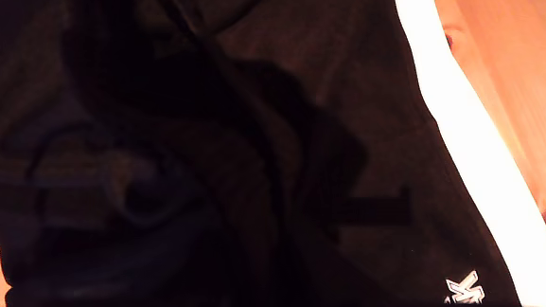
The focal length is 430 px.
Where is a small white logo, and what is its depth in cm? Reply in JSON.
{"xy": [462, 290], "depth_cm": 23.9}
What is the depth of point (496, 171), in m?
0.259
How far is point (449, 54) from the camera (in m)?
0.271
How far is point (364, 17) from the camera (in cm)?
26.2
